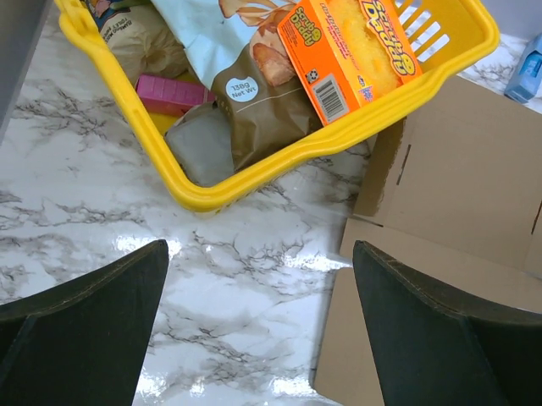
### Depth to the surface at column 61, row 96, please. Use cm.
Roughly 43 cm

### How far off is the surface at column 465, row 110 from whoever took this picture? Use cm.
Roughly 48 cm

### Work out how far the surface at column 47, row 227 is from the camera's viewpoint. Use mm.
Roughly 390 mm

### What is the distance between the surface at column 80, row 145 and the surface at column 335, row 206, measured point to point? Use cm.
Roughly 35 cm

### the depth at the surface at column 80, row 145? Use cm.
Roughly 42 cm

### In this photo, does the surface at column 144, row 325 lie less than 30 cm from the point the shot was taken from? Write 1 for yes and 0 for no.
1

